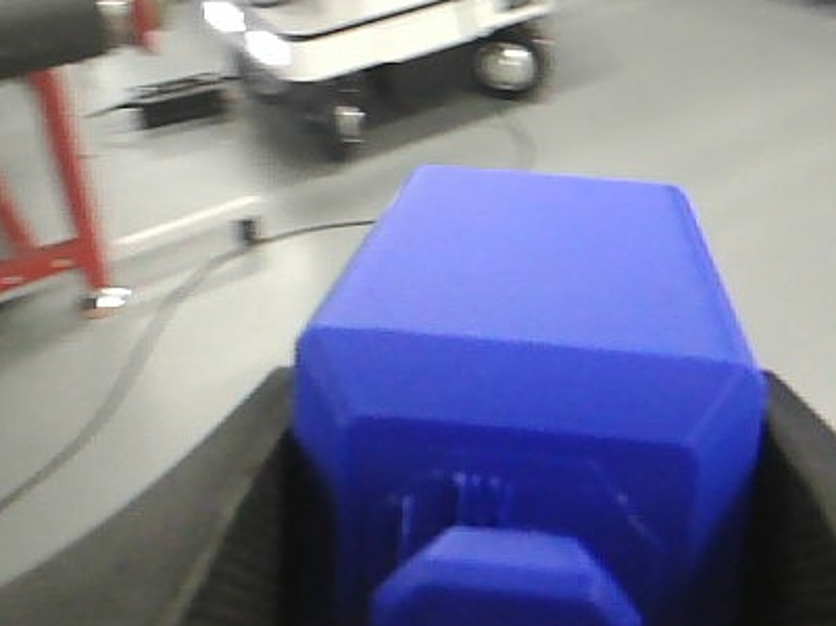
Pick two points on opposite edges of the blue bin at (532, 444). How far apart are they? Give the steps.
True size ≈ 4.5 cm
Endpoints: (299, 442), (757, 446)
Size in the image = √((757 − 299)² + (446 − 442)²) = 458 px
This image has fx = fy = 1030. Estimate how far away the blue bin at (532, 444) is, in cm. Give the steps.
Depth = focal length × true size ÷ size in the image = 1030 × 4.5 ÷ 458 = 10.1 cm
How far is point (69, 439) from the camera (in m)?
1.603
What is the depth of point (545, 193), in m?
0.152
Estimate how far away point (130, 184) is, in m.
2.287
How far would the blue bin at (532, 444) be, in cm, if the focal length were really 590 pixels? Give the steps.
Depth = focal length × true size ÷ size in the image = 590 × 4.5 ÷ 458 = 5.8 cm
